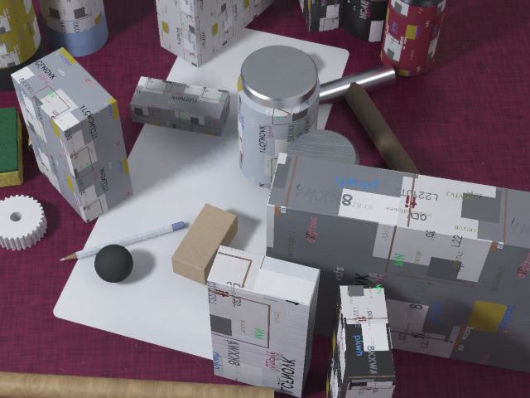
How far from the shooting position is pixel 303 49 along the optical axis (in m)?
1.175

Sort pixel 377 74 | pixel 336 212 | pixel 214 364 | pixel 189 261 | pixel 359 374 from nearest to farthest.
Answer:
1. pixel 359 374
2. pixel 336 212
3. pixel 214 364
4. pixel 189 261
5. pixel 377 74

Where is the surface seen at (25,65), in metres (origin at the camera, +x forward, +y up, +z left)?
(1.107, 0.160, 0.286)

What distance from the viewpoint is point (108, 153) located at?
0.957m

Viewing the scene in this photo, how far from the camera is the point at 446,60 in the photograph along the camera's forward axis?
1.166m

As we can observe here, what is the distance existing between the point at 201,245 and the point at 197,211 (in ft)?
0.235

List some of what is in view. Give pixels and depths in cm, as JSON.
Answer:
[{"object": "jar", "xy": [274, 107], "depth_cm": 93.1}, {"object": "pencil", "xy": [127, 240], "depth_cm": 99.1}]

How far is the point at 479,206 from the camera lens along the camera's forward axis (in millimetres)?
774

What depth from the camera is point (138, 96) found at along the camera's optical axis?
1.080 m

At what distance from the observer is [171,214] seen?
102.1 cm

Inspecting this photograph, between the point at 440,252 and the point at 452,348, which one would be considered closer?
the point at 440,252

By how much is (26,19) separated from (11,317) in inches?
13.82

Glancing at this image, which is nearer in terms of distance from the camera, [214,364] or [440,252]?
[440,252]

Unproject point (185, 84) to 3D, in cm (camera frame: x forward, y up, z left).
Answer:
(109.1, 13.4, 9.3)

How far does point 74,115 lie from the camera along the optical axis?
35.39 inches

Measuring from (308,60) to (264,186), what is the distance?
0.517 ft

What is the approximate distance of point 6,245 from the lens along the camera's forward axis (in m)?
0.987

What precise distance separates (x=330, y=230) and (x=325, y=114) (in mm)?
350
